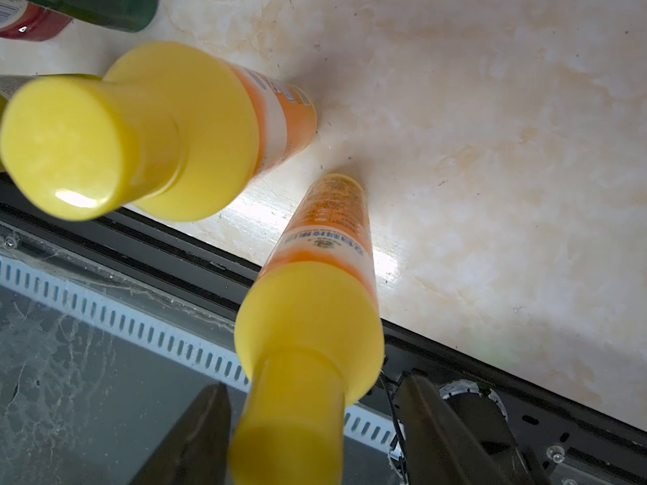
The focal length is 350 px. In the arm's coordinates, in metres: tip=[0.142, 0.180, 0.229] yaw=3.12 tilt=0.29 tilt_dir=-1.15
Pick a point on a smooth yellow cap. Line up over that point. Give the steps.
Smooth yellow cap: at (285, 447)
Where the gripper would land: (318, 403)
Error right in the image ≈ -0.006 m
Error up in the image ≈ 0.001 m
Image right, in the arm's axes = (cos(yaw), sin(yaw)) = (cos(3.12), sin(3.12)) = (-1.000, 0.022)
Image up, in the arm's axes = (-sin(yaw), cos(yaw)) = (-0.022, -1.000)
Move = error right × image right + error up × image up = -0.006 × (-1.000, 0.022) + 0.001 × (-0.022, -1.000) = (0.006, -0.001) m
Goal = tip + move = (0.142, 0.180) + (0.006, -0.001) = (0.148, 0.179) m
Length of the move = √(0.006² + (-0.001)²) = 0.006 m
Lined up before the move (within 0.02 m)? 0.006 < 0.02, so yes
